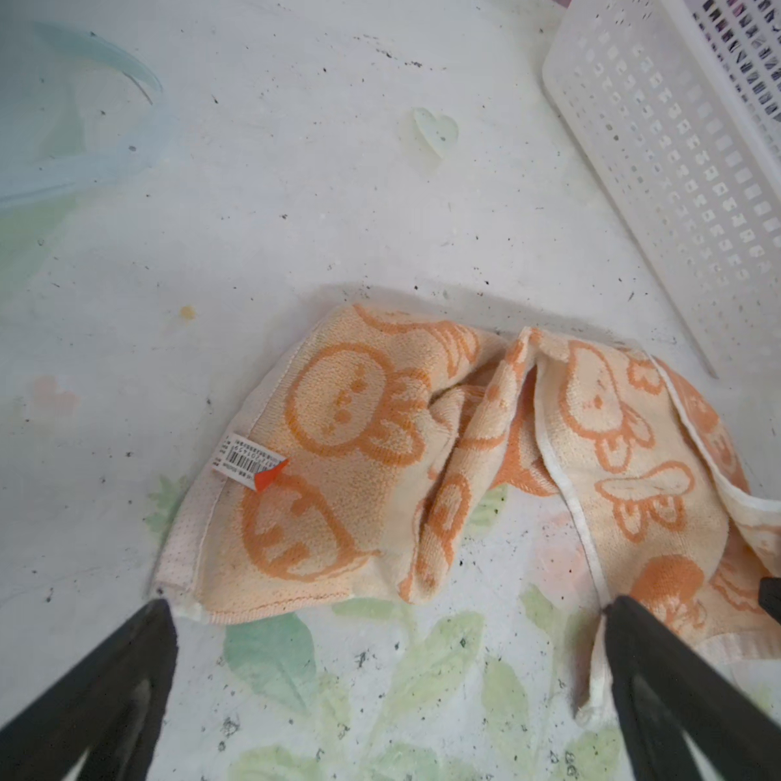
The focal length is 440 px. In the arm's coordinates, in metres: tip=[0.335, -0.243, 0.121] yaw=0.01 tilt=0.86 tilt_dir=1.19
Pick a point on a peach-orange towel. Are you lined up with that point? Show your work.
Peach-orange towel: at (411, 411)
Where the gripper would land if lowered straight down: (298, 586)
Offset right in the picture ≈ 0.038 m
Offset up in the picture ≈ 0.063 m
Picture right, in the arm's axes = (cos(yaw), sin(yaw)) = (cos(0.01), sin(0.01)) = (1.000, 0.010)
Picture up, in the arm's axes = (-sin(yaw), cos(yaw)) = (-0.010, 1.000)
Move = offset right * picture right + offset up * picture up = 0.038 * (1.000, 0.010) + 0.063 * (-0.010, 1.000) = (0.037, 0.063) m
New position = tip + move = (0.335, -0.243) + (0.037, 0.063) = (0.372, -0.180) m
Distance to move = sqrt(0.037^2 + 0.063^2) = 0.073 m
Lined up (within 0.02 m)? 0.073 >= 0.02, so no
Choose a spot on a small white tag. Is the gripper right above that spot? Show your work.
Small white tag: at (241, 459)
Where the gripper would land if lowered straight down: (298, 586)
Offset right in the picture ≈ -0.025 m
Offset up in the picture ≈ 0.044 m
Picture right, in the arm's axes = (cos(yaw), sin(yaw)) = (cos(0.01), sin(0.01)) = (1.000, 0.010)
Picture up, in the arm's axes = (-sin(yaw), cos(yaw)) = (-0.010, 1.000)
Move = offset right * picture right + offset up * picture up = -0.025 * (1.000, 0.010) + 0.044 * (-0.010, 1.000) = (-0.025, 0.044) m
New position = tip + move = (0.335, -0.243) + (-0.025, 0.044) = (0.310, -0.199) m
Distance to move = sqrt((-0.025)^2 + 0.044^2) = 0.051 m
Lined up (within 0.02 m)? 0.051 >= 0.02, so no
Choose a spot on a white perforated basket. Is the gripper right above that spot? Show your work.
White perforated basket: at (731, 112)
Where the gripper would land if lowered straight down: (298, 586)
Offset right in the picture ≈ 0.199 m
Offset up in the picture ≈ 0.217 m
Picture right, in the arm's axes = (cos(yaw), sin(yaw)) = (cos(0.01), sin(0.01)) = (1.000, 0.010)
Picture up, in the arm's axes = (-sin(yaw), cos(yaw)) = (-0.010, 1.000)
Move = offset right * picture right + offset up * picture up = 0.199 * (1.000, 0.010) + 0.217 * (-0.010, 1.000) = (0.197, 0.219) m
New position = tip + move = (0.335, -0.243) + (0.197, 0.219) = (0.532, -0.024) m
Distance to move = sqrt(0.197^2 + 0.219^2) = 0.295 m
Lined up (within 0.02 m)? 0.295 >= 0.02, so no
